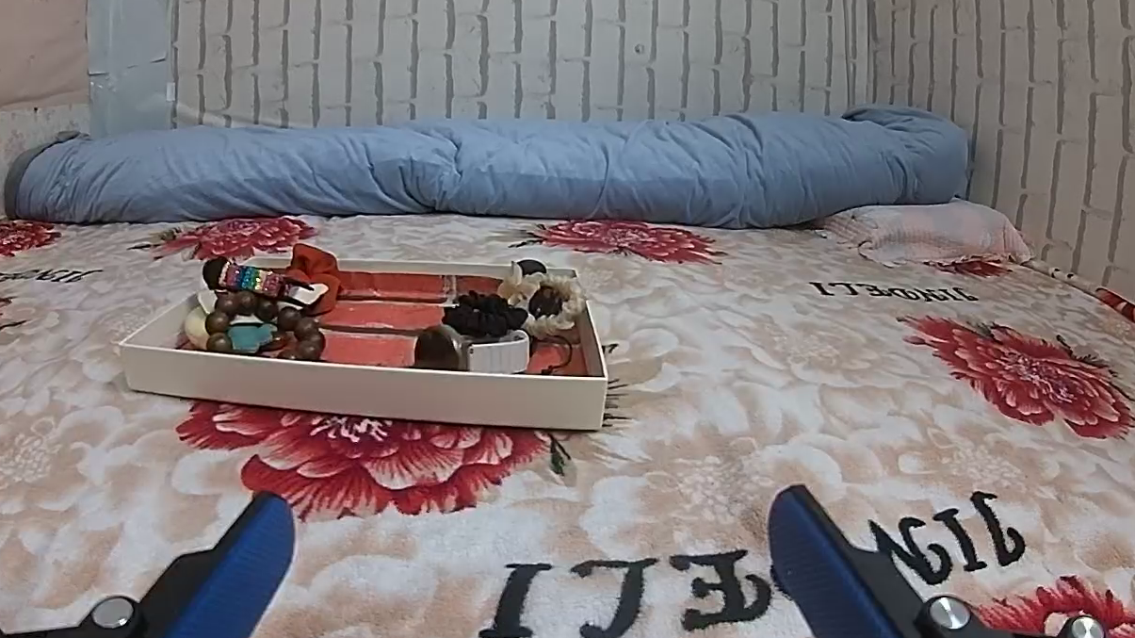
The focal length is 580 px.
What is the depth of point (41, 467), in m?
0.244
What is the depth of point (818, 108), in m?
1.311
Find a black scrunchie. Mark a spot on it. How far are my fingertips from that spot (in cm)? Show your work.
Where the fingertips would meet: pixel (533, 480), depth ≈ 12.9 cm
Black scrunchie: pixel (481, 317), depth ≈ 41.3 cm
Ahead = object depth − fingertip depth = 41.3 − 12.9 = 28.4 cm
Right of the fingertips ≈ -3.4 cm
Down from the fingertips ≈ -3.9 cm
Total distance = √(ahead² + right² + down²) = √(28.4² + (-3.4)² + (-3.9)²) = 28.9 cm
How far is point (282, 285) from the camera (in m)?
0.439
